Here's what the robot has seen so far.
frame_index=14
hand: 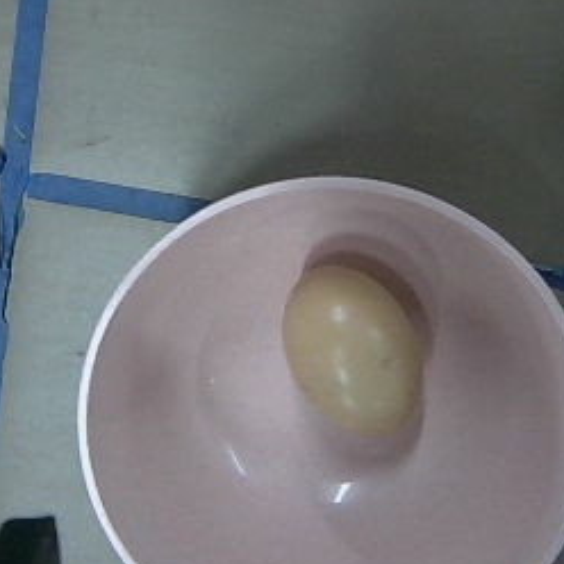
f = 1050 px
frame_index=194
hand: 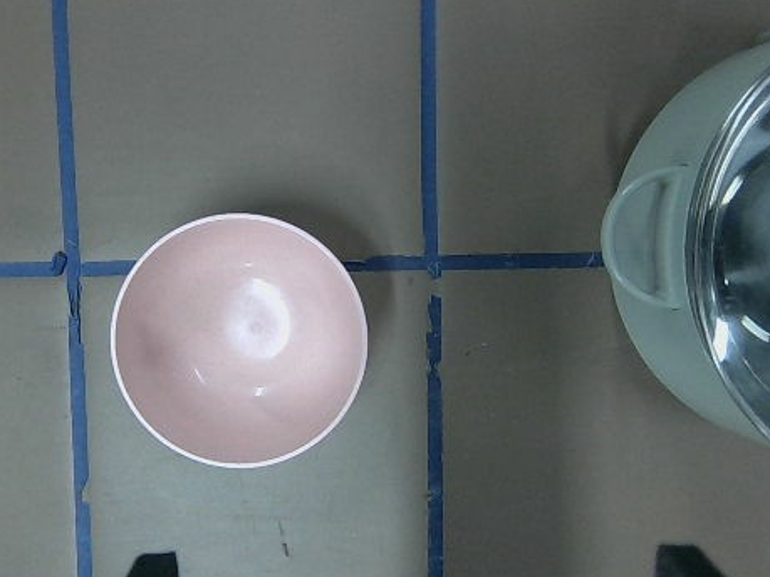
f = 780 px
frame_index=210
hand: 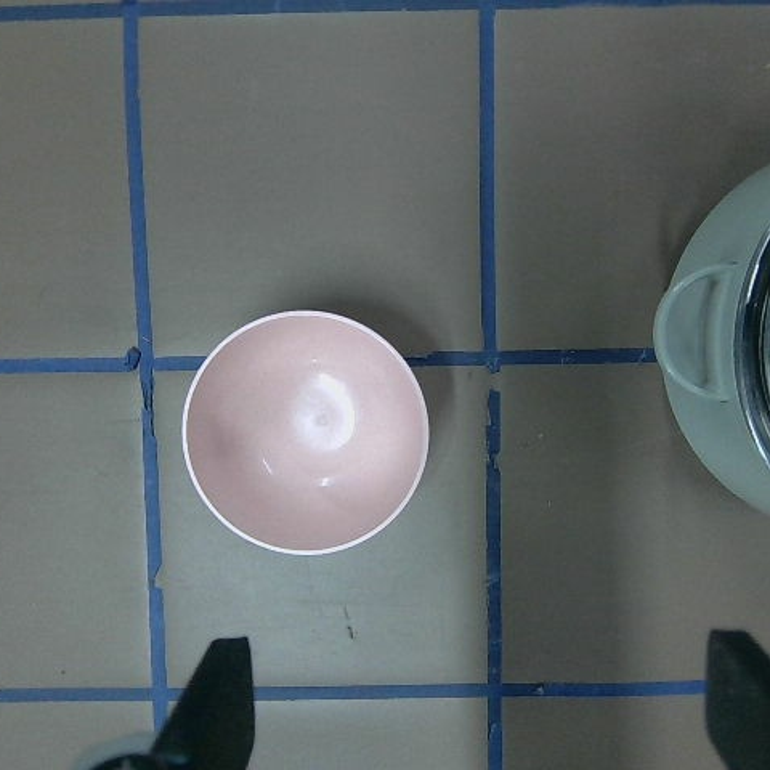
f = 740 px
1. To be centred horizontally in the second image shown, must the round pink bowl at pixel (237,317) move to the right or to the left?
right
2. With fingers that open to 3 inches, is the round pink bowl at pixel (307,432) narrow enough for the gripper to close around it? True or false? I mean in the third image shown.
false
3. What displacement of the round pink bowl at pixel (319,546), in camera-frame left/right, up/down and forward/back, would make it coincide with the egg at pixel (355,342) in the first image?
0.5 inches to the right / 2.9 inches up / 0.7 inches back
